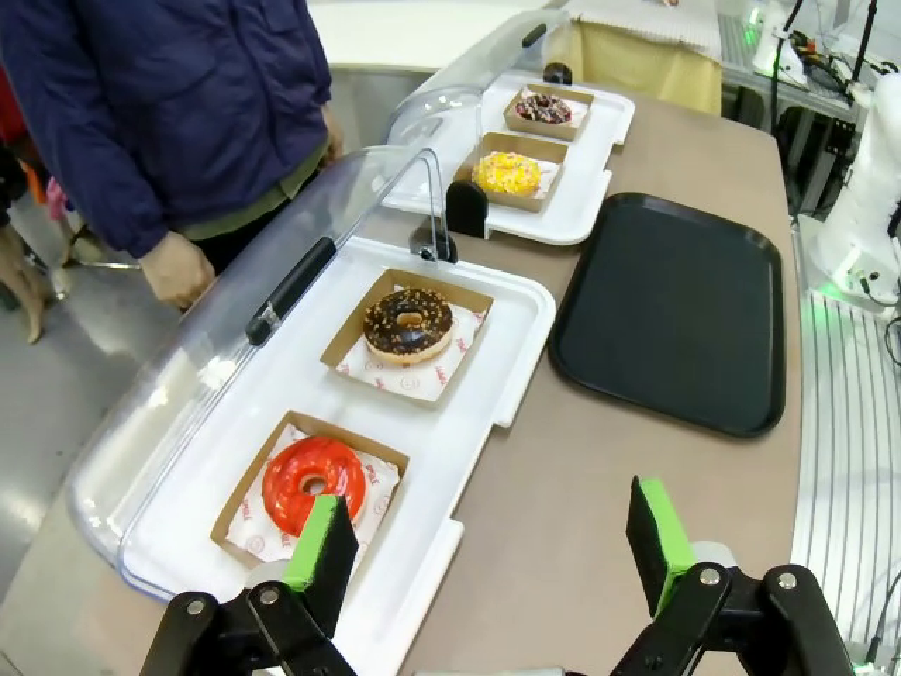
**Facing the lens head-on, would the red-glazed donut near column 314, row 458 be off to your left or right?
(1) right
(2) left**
1

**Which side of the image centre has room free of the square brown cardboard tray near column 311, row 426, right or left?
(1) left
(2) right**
2

